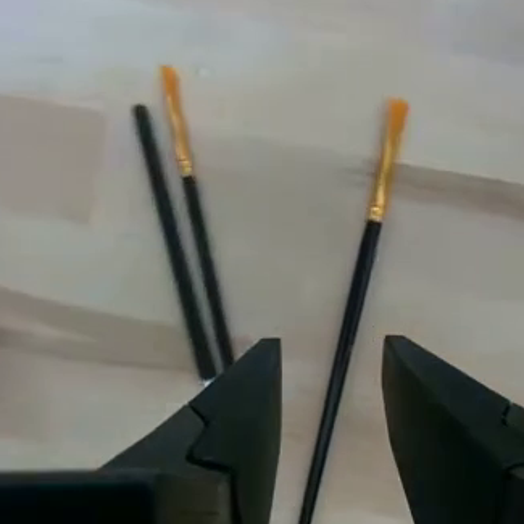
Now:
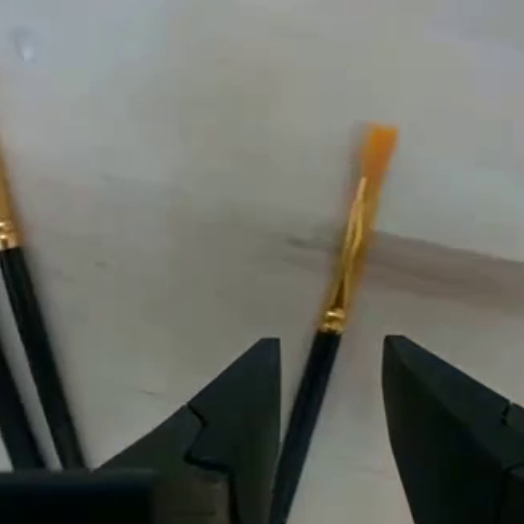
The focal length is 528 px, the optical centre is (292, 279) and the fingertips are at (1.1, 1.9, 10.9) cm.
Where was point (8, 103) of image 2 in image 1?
[191, 99]
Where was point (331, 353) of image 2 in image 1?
[375, 233]
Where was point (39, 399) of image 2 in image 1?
[201, 277]
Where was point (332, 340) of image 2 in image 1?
[376, 225]
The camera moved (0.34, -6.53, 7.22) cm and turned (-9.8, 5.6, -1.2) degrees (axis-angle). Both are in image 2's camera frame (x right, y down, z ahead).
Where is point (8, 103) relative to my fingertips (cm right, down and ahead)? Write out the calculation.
Same point in image 1: (191, 99)
Lens distortion: small
Without the rotation = (191, 99) rotated by (9.8, -5.6, 1.2) degrees = (131, -18)
Disparity in x = 131 - 8 = 123 px
Pixels from centre = 131 - 292 = -161 px
Depth = (focal length * move right - pixels from centre * move ahead) / disparity = (528 * 0.34 - (-161) * 7.22) / 123 = (179.52 - (-1162.42)) / 123 = 1341.94 / 123 = 10.9 cm
Right of the camera = (x - centre x) * depth / focal length = (8 - 292) * 10.9 / 528 = -5.9 cm
Down from the camera = (y - centre y) * depth / focal length = (103 - 279) * 10.9 / 528 = -3.6 cm
Offset = (right, down, depth) - fingertips = (-5.9, -3.6, 10.9) - (1.1, 1.9, 10.9) = (-7.0, -5.5, 0.0) cm
Would closing now pinch that exact spot? no
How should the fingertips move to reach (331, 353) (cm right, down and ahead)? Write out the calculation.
Same point in image 1: (375, 233)
Lens distortion: small
Without the rotation = (375, 233) rotated by (9.8, -5.6, 1.2) degrees = (326, 142)
Disparity in y = 142 - 353 = -211 px
Pixels from centre = 142 - 279 = -137 px
Depth = (focal length * move down - pixels from centre * move ahead) / disparity = (528 * (-6.53) - (-137) * 7.22) / (-211) = (-3447.84 - (-989.14)) / (-211) = -2458.7 / (-211) = 11.7 cm
Right of the camera = (x - centre x) * depth / focal length = (331 - 292) * 11.7 / 528 = 0.9 cm
Down from the camera = (y - centre y) * depth / focal length = (353 - 279) * 11.7 / 528 = 1.6 cm
Offset = (right, down, depth) - fingertips = (0.9, 1.6, 11.7) - (1.1, 1.9, 10.9) = (-0.2, -0.3, 0.8) cm
Would closing now pinch that exact spot? maybe
